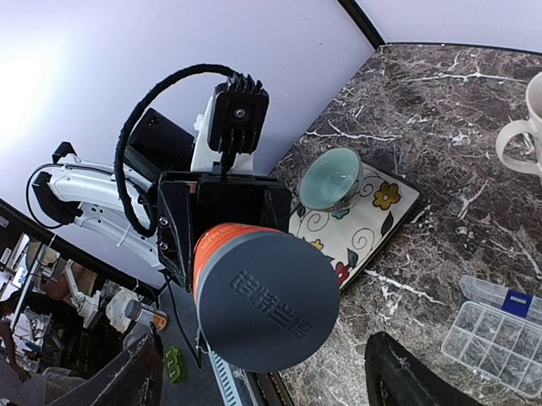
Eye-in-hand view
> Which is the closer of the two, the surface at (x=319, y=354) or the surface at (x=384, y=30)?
The surface at (x=319, y=354).
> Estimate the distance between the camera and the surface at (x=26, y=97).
499 millimetres.
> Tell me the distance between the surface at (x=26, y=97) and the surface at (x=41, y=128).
90 millimetres.
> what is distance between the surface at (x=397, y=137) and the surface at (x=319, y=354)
389 millimetres.
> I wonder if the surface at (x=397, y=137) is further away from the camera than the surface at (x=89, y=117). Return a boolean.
False
